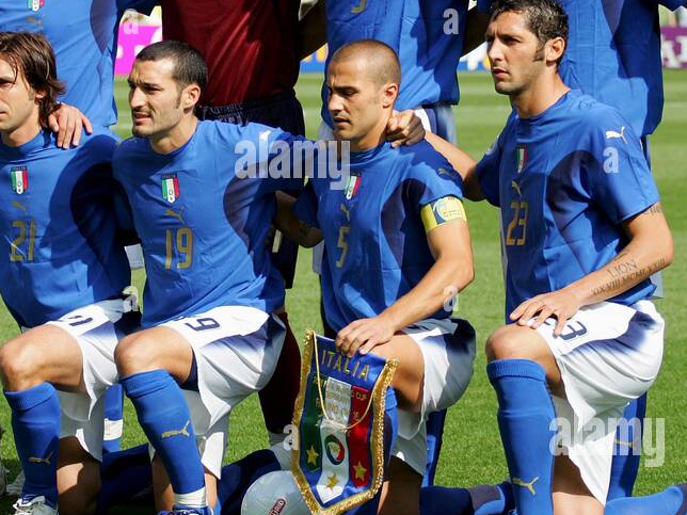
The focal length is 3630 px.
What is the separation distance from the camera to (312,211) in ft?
38.9

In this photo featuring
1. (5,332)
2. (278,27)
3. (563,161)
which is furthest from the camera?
(5,332)

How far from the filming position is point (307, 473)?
36.9ft

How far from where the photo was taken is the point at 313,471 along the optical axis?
1125 cm

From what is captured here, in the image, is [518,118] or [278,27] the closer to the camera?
[518,118]

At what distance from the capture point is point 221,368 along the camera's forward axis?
38.8 feet

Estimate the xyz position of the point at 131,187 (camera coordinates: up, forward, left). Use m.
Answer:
(0.24, 12.19, 0.71)

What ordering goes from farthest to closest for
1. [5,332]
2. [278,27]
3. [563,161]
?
[5,332] → [278,27] → [563,161]

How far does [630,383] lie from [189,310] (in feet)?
6.26

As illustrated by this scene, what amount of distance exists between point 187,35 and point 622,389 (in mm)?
3013

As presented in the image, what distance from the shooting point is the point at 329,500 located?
36.3ft

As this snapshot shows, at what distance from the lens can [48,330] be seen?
12.1 metres

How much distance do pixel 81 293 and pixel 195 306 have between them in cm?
54

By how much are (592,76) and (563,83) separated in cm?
32

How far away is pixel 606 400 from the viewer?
10.8 meters

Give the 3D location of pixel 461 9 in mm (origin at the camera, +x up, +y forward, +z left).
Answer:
(868, 12684, -412)

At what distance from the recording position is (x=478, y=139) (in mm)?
35666

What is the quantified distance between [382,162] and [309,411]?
805mm

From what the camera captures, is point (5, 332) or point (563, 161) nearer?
point (563, 161)

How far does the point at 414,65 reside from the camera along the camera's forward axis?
12489 millimetres

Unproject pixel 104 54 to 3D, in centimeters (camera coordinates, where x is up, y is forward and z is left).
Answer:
(76, 1365, 90)

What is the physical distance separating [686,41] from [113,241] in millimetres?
43166

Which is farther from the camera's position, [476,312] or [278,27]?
[476,312]
